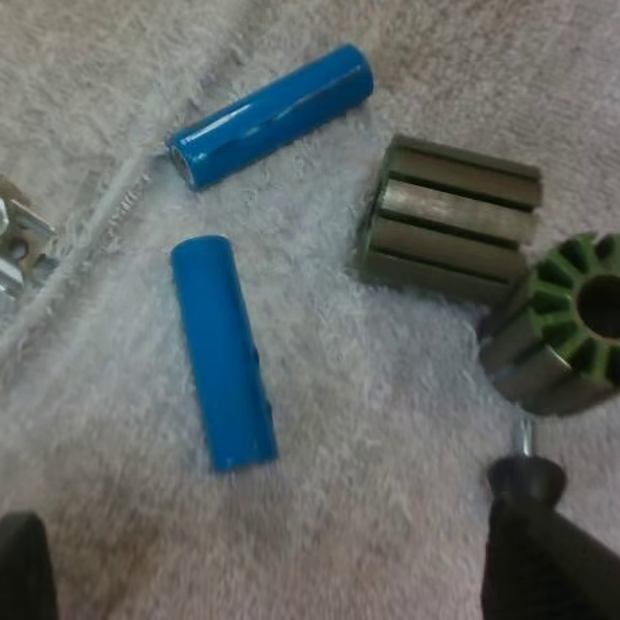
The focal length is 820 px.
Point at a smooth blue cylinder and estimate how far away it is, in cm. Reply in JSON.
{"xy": [224, 357], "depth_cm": 22.2}
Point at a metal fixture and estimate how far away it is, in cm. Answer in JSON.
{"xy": [448, 220], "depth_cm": 21.3}
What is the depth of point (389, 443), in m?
0.229
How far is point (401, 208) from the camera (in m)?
0.214
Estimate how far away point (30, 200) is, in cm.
25.0
